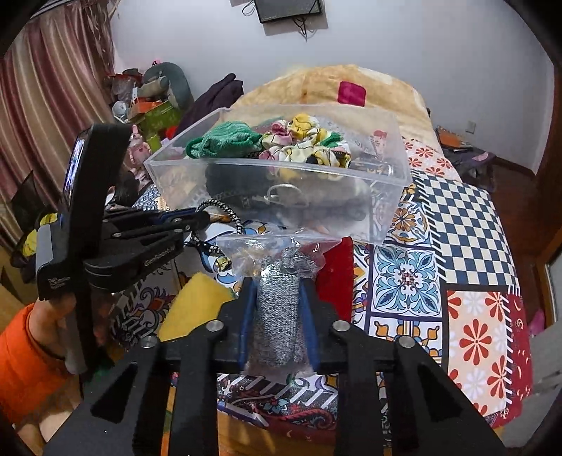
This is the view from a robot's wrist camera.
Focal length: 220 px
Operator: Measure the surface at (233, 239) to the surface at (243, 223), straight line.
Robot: The Euclidean distance from the surface at (233, 239) to the surface at (243, 223) measures 8.7cm.
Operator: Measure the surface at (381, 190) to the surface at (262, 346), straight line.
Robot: The Euclidean distance from the surface at (381, 190) to the surface at (262, 346) measures 12.1cm.
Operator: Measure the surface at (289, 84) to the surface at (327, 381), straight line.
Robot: The Euclidean distance from the surface at (289, 84) to the surface at (327, 381) measures 74.6cm.
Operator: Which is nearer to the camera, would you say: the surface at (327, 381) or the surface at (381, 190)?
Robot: Of the surface at (327, 381) and the surface at (381, 190), the one in front from the camera's view is the surface at (327, 381).
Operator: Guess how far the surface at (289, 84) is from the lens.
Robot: The distance from the camera to the surface at (289, 84) comes out to 58.6cm.
